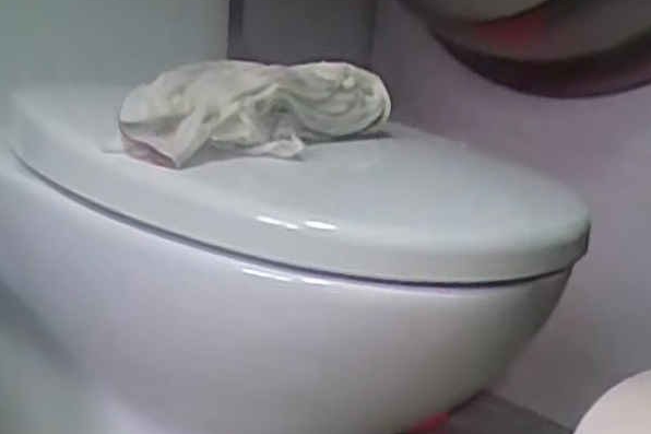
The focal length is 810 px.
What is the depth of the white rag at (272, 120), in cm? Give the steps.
Endpoints: (119, 122), (389, 96)
Actual size ≈ 19.6 cm
Size in pixels = √((389 − 119)² + (122 − 96)²) = 271 px
Depth = focal length × actual size ÷ size in pixels = 810 × 19.6 ÷ 271 = 58.6 cm
